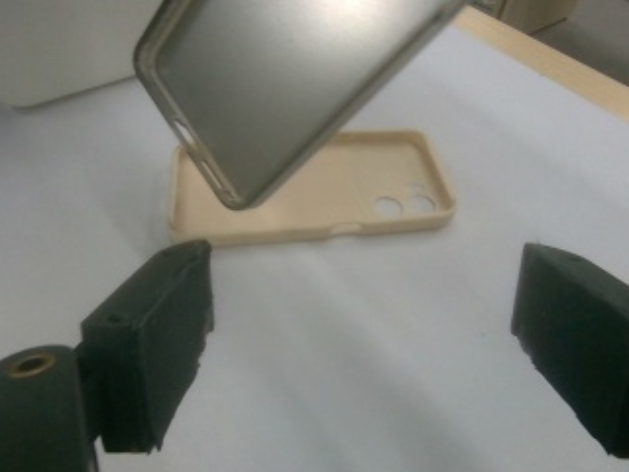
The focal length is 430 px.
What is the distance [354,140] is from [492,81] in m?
0.150

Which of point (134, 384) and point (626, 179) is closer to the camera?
point (134, 384)

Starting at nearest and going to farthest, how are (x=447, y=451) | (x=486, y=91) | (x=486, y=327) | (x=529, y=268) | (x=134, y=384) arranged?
(x=134, y=384) → (x=529, y=268) → (x=447, y=451) → (x=486, y=327) → (x=486, y=91)

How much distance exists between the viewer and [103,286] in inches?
8.68

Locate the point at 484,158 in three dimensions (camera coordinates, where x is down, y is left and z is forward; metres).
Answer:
(-0.054, -0.118, 0.292)

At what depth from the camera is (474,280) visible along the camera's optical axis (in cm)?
23.0

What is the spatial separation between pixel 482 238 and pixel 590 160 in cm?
12.1

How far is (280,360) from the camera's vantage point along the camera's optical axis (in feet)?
0.657

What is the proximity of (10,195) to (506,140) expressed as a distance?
1.068 ft

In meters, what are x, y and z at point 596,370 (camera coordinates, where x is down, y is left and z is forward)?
(0.024, -0.050, 0.074)

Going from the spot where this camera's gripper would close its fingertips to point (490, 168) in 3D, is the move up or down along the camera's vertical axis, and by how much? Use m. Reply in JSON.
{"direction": "up", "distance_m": 0.052}

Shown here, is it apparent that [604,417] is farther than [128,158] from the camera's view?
No

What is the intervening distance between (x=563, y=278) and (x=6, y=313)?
0.238m

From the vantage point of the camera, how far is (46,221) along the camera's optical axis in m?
0.245

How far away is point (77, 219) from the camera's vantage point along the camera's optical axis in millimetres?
246

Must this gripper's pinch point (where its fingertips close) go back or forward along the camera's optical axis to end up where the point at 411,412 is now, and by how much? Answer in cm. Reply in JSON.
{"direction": "forward", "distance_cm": 7.5}

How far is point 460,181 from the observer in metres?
0.277

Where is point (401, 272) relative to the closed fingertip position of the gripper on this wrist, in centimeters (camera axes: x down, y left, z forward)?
(1.3, -3.6, 12.0)

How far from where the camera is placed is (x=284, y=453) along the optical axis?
0.577 ft

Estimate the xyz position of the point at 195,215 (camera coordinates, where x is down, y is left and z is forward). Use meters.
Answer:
(-0.012, 0.069, 0.250)

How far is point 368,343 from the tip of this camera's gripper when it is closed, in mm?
106

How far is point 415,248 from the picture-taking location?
0.243 metres

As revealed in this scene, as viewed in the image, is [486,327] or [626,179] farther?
[626,179]

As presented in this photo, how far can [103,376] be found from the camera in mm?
67

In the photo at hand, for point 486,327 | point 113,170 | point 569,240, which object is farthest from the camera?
point 113,170

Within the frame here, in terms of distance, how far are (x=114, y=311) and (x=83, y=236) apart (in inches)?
7.67

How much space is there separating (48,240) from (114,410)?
0.674ft
